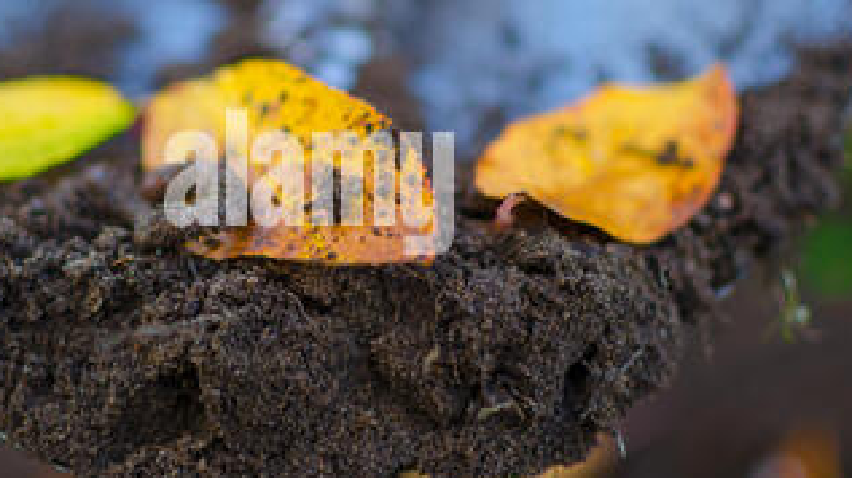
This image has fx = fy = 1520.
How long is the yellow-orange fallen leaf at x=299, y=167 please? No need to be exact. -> 5cm.
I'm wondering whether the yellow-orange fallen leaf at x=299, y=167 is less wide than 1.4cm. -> No.
